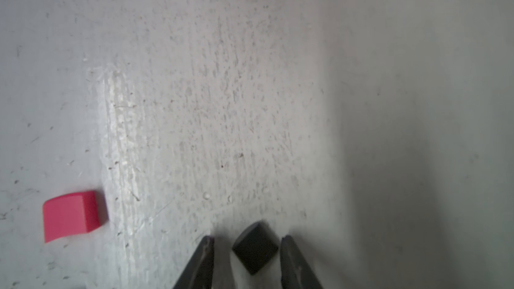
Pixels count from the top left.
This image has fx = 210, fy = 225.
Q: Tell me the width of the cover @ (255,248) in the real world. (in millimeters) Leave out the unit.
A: 20
